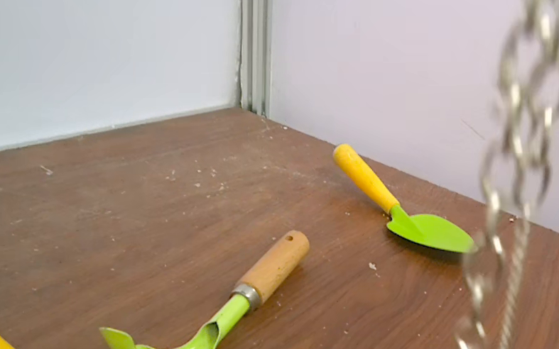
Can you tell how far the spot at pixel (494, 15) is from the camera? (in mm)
565 mm
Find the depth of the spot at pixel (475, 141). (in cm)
60.7 cm
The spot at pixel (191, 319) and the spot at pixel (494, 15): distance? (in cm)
47.2 cm
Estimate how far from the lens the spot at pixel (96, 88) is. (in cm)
65.3 cm
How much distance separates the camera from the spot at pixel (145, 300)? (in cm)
35.2 cm
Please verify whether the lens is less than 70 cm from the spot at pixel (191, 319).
Yes
